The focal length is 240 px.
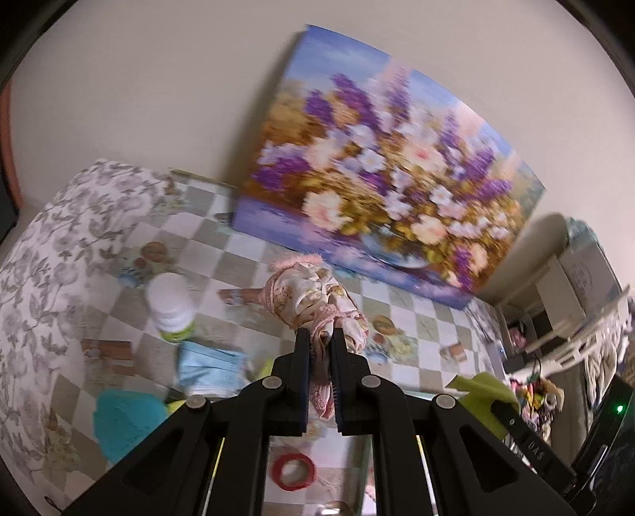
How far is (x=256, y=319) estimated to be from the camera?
0.356 metres

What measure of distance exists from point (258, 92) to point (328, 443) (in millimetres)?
592

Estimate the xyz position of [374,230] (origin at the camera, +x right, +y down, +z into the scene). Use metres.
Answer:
(0.107, -0.077, 0.436)

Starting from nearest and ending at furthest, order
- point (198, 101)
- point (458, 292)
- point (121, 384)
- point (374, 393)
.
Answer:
point (374, 393), point (121, 384), point (198, 101), point (458, 292)

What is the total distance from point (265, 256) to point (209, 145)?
0.274 m

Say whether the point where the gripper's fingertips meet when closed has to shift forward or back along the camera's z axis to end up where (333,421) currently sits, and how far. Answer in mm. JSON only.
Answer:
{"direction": "forward", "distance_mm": 172}

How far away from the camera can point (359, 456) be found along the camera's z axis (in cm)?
27.9

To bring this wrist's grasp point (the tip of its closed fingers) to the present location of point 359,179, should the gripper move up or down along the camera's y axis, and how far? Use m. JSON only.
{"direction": "up", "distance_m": 0.191}

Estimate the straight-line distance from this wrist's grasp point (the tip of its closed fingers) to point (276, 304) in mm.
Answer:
32

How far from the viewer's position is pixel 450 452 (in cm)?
4.2

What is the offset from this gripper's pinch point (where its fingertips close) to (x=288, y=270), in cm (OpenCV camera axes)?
(-1.7, -3.6, 1.8)

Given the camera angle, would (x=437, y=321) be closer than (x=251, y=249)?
No

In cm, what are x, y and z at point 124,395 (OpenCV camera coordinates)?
(-18.7, 12.0, 15.9)

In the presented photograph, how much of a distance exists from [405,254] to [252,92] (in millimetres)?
439

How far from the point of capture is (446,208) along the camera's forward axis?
0.405 m

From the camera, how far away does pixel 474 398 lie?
201 millimetres

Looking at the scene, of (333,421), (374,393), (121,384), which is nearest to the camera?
(374,393)

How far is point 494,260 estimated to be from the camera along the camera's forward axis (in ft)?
1.531

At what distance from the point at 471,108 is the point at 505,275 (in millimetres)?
522

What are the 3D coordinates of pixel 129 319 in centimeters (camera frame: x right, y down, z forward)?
(-27.0, 6.8, 27.1)

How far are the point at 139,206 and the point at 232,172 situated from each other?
0.704 ft

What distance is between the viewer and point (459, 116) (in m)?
0.303

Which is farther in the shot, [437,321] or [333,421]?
[437,321]

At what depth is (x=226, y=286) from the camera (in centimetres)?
36.8

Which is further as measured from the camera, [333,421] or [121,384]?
[333,421]

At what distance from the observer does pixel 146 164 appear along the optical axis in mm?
440

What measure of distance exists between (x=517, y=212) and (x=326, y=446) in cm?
58.9
